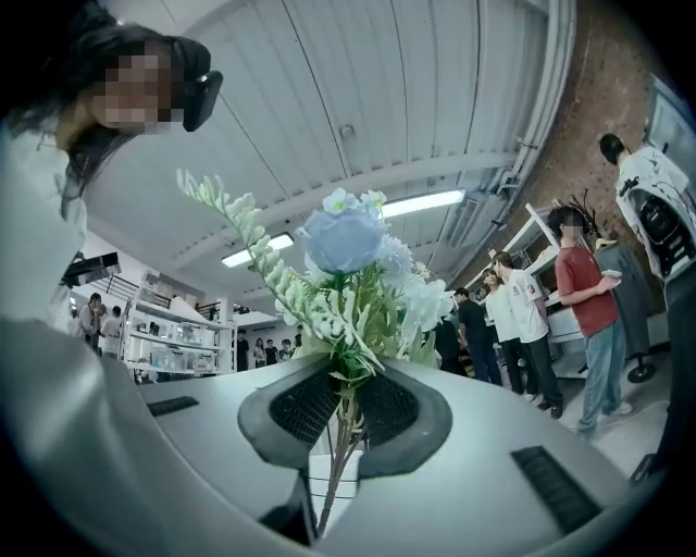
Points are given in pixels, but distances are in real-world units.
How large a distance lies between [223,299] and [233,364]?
1524 mm

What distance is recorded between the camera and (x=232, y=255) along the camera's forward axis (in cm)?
201.7

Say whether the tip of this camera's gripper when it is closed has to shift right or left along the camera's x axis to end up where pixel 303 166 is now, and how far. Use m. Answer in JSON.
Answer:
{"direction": "left", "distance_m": 0.473}

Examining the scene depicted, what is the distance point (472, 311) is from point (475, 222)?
1449 millimetres

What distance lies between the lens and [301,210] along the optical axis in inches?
71.85

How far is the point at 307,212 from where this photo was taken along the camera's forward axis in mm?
2091

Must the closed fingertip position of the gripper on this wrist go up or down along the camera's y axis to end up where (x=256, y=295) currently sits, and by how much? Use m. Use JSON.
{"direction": "down", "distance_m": 0.551}

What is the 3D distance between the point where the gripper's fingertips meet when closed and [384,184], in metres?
1.925

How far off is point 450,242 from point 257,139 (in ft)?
11.232

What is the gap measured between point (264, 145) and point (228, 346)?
3.746 meters

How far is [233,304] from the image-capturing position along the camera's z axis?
11.557ft

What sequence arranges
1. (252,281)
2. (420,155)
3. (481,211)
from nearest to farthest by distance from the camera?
1. (420,155)
2. (481,211)
3. (252,281)

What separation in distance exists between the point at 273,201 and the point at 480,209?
115.03 inches

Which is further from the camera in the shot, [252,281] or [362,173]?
[252,281]

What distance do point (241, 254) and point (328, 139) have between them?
1.776 m

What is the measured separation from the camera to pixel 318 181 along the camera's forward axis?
1710 millimetres

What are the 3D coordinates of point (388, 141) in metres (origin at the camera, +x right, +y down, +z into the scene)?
(0.398, -1.337, 1.410)

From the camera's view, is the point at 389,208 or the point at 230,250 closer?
the point at 389,208

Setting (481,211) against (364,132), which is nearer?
(364,132)

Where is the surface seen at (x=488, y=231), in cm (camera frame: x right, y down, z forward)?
(263.6, -77.8, 253.7)

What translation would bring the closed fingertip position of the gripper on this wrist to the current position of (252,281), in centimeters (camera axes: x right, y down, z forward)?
(-223.0, 15.7, 336.2)

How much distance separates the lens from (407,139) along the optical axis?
1.399 m

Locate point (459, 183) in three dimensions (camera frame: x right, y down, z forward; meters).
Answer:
(1.543, -1.253, 1.906)

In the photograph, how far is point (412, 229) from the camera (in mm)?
2797

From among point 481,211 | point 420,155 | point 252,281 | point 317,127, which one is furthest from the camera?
point 252,281

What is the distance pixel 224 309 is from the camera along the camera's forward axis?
323.4cm

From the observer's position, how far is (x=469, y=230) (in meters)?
2.471
